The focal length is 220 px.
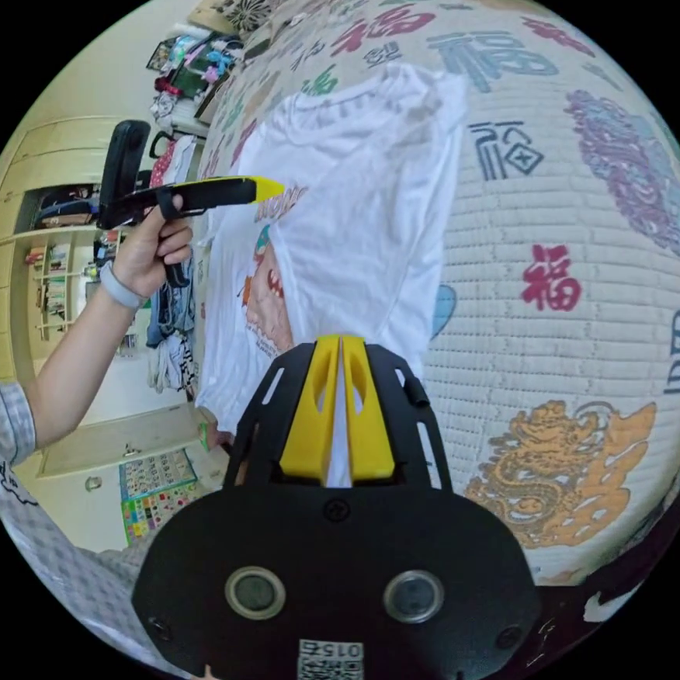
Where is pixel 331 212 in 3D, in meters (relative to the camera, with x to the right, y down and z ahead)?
(-0.009, -0.128, 0.199)

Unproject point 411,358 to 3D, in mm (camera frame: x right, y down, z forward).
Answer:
(56, 14, 167)

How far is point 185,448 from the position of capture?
152.9 centimetres

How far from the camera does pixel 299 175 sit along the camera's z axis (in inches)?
8.82

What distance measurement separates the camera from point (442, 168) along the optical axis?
128 mm

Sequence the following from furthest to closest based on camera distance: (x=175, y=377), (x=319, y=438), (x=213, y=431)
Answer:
(x=213, y=431)
(x=175, y=377)
(x=319, y=438)

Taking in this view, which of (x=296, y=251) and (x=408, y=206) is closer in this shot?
(x=408, y=206)

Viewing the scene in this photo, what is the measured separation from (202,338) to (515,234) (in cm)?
62.7

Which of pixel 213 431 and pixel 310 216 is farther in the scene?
pixel 213 431

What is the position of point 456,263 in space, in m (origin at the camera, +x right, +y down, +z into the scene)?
(0.083, -0.054, 0.137)

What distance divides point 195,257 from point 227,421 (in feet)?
1.525

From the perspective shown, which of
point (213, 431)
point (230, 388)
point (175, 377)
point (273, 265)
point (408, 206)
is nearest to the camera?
point (408, 206)

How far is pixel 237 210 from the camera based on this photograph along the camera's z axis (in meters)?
0.338

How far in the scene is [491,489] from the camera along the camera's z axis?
126 millimetres

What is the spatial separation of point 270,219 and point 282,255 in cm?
7.4

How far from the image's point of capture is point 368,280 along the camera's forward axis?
183mm

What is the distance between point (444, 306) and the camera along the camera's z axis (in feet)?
0.482

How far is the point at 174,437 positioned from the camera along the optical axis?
1704 mm

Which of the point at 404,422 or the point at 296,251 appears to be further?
the point at 296,251

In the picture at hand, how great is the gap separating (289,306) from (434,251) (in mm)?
157

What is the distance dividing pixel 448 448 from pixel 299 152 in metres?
0.367

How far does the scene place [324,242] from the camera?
20.9cm

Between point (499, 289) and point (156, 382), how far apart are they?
803 mm
